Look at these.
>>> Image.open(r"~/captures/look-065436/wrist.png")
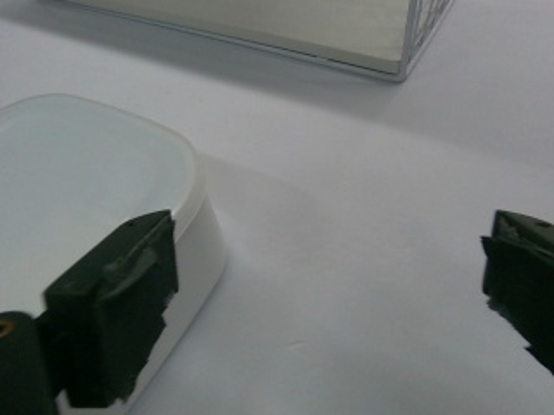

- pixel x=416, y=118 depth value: 8.8 inches.
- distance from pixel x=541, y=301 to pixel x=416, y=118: 6.7 inches.
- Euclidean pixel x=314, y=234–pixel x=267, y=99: 4.4 inches.
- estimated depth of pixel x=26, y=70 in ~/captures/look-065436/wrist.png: 12.5 inches.
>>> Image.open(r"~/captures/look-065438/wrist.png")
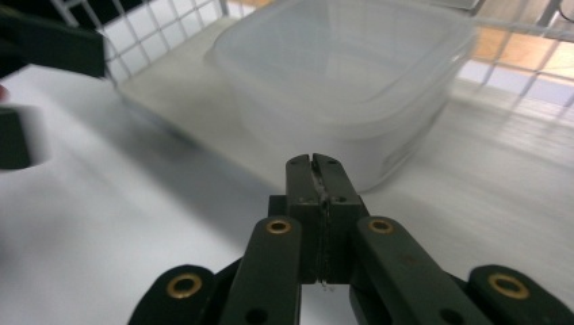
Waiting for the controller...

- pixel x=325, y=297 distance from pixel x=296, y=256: 4.3 inches.
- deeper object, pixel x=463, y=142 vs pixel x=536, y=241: Pixel x=463, y=142.
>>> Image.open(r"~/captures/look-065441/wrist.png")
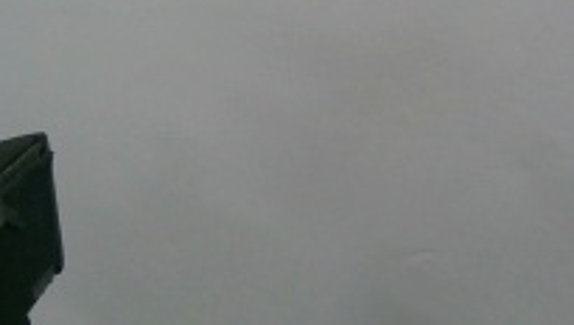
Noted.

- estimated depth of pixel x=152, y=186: 6.9 inches.
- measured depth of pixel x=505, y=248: 6.1 inches.
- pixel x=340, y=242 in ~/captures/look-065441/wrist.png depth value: 6.3 inches.
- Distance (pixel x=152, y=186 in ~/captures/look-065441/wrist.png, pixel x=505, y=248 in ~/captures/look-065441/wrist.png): 3.8 inches.
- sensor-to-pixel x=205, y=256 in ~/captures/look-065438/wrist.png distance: 7.0 inches.
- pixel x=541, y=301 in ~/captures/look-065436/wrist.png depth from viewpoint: 2.9 inches.
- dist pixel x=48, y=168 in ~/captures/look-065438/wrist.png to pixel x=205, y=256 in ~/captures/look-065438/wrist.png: 6.8 inches.
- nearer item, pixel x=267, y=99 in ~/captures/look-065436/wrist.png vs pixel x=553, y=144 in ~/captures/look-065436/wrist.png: Pixel x=553, y=144 in ~/captures/look-065436/wrist.png.
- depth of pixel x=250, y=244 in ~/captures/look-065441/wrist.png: 6.4 inches.
